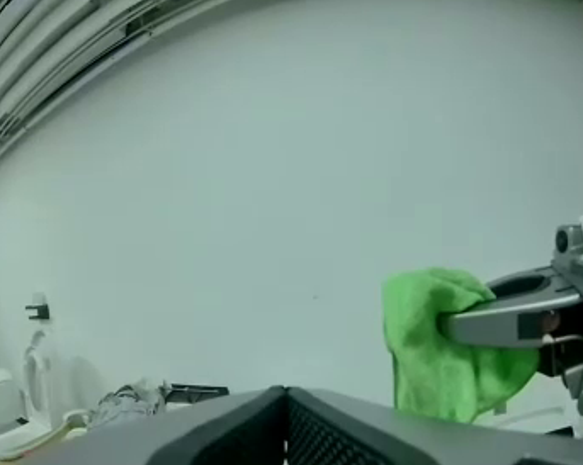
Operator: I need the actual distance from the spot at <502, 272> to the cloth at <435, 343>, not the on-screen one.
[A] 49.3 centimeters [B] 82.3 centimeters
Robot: [B]
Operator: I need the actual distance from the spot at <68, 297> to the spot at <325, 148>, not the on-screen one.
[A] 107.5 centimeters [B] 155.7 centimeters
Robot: [B]
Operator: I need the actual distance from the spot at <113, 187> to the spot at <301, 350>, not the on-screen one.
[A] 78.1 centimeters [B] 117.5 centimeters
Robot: [B]
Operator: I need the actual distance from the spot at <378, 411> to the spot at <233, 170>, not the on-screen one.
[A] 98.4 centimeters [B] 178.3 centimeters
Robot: [A]
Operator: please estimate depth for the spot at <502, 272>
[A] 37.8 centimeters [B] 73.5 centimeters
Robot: [B]
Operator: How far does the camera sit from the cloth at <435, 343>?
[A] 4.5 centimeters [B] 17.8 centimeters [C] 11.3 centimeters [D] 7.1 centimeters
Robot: [B]
